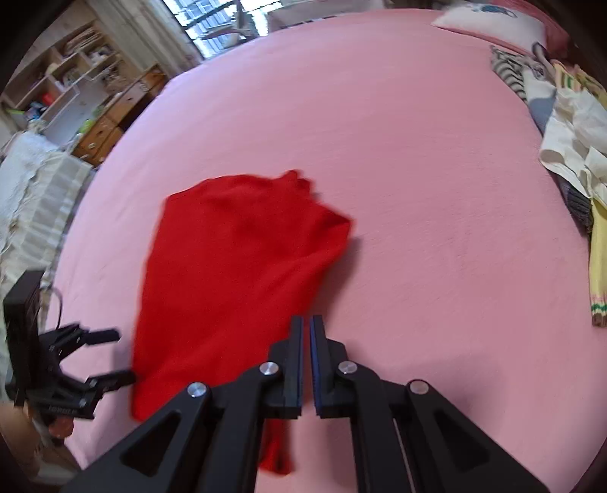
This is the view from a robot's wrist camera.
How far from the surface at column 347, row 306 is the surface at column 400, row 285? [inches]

They're about 1.8 in apart.

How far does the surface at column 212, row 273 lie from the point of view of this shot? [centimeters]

The camera is 19.7 cm from the surface at column 212, row 273.

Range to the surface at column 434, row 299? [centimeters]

The depth is 15.9 cm.

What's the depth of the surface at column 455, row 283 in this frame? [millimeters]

Looks like 158 mm.

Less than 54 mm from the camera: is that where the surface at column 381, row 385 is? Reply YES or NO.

NO.

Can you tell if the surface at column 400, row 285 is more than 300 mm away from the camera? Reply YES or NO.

NO.

